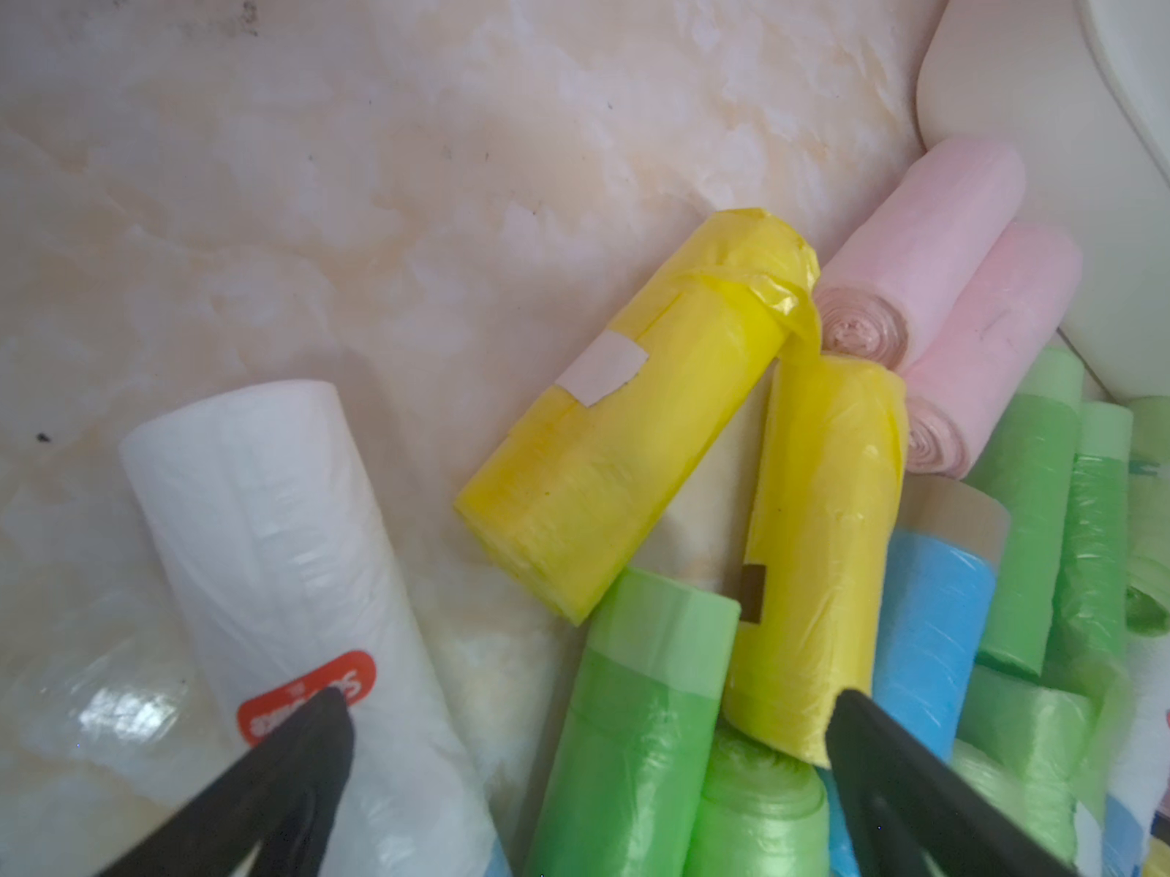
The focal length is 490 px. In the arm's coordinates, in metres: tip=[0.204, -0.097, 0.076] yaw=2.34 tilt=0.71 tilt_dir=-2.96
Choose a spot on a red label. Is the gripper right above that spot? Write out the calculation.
Red label: at (352, 671)
Spot straight below the gripper: (497, 628)
Error right in the picture ≈ -0.041 m
Error up in the picture ≈ 0.005 m (measured in the arm's xy plane; from this camera angle, the point appears below the landing spot)
Picture right, in the arm's axes = (cos(yaw), sin(yaw)) = (cos(2.34), sin(2.34)) = (-0.696, 0.718)
Picture up, in the arm's axes = (-sin(yaw), cos(yaw)) = (-0.718, -0.696)
Move = error right · picture right + error up · picture up = -0.041 · (-0.696, 0.718) + 0.005 · (-0.718, -0.696) = (0.025, -0.033) m
Goal = tip + move = (0.204, -0.097) + (0.025, -0.033) = (0.229, -0.130) m
Length of the move = √(0.025² + (-0.033)²) = 0.041 m
Lined up (within 0.02 m)? 0.041 ≥ 0.02, so no
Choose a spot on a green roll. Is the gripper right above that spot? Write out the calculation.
Green roll: at (620, 805)
Spot straight below the gripper: (497, 628)
Error right in the picture ≈ 0.023 m
Error up in the picture ≈ -0.036 m
Picture right, in the arm's axes = (cos(yaw), sin(yaw)) = (cos(2.34), sin(2.34)) = (-0.696, 0.718)
Picture up, in the arm's axes = (-sin(yaw), cos(yaw)) = (-0.718, -0.696)
Move = error right · picture right + error up · picture up = 0.023 · (-0.696, 0.718) + (-0.036) · (-0.718, -0.696) = (0.010, 0.042) m
Goal = tip + move = (0.204, -0.097) + (0.010, 0.042) = (0.214, -0.055) m
Length of the move = √(0.010² + 0.042²) = 0.043 m
Lined up (within 0.02 m)? 0.043 ≥ 0.02, so no
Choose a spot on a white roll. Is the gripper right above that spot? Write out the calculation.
White roll: at (245, 470)
Spot straight below the gripper: (497, 628)
Error right in the picture ≈ -0.062 m
Error up in the picture ≈ 0.045 m
Picture right, in the arm's axes = (cos(yaw), sin(yaw)) = (cos(2.34), sin(2.34)) = (-0.696, 0.718)
Picture up, in the arm's axes = (-sin(yaw), cos(yaw)) = (-0.718, -0.696)
Move = error right · picture right + error up · picture up = -0.062 · (-0.696, 0.718) + 0.045 · (-0.718, -0.696) = (0.011, -0.076) m
Goal = tip + move = (0.204, -0.097) + (0.011, -0.076) = (0.215, -0.173) m
Length of the move = √(0.011² + (-0.076)²) = 0.077 m
Lined up (within 0.02 m)? 0.077 ≥ 0.02, so no
